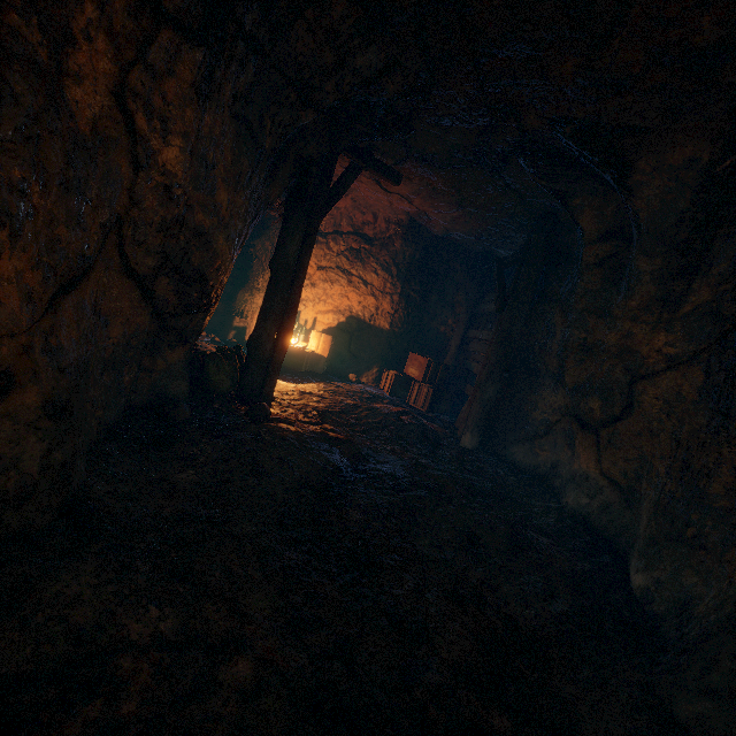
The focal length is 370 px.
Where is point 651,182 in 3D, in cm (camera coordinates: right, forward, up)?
(306, 397, 200)

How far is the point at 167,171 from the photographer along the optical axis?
2918mm

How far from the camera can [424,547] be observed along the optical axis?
3.19 meters

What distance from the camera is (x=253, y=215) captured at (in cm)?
481

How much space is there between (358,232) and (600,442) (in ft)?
25.6

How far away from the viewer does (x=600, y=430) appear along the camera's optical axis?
4742 mm

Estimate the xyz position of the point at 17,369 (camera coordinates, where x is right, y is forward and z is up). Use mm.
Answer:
(-1811, 1903, -9)

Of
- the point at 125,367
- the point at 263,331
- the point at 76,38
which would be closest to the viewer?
the point at 76,38

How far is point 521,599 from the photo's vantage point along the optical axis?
9.64 ft

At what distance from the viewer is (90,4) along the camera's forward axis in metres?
1.89

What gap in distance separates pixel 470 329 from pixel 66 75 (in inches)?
361

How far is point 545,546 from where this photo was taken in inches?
157

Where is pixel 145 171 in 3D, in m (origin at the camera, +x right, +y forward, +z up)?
(-1.65, 2.73, 1.45)

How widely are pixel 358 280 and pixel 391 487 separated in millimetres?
7255

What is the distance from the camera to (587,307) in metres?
5.27

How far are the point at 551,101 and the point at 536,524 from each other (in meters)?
4.77

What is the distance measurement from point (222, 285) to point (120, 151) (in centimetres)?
213

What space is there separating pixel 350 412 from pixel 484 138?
4.74 metres

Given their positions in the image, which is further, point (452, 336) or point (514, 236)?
point (452, 336)

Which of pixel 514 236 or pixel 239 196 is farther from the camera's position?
pixel 514 236

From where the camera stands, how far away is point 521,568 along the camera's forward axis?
11.1ft

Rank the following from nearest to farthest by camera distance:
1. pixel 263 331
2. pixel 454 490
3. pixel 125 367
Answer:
1. pixel 125 367
2. pixel 454 490
3. pixel 263 331
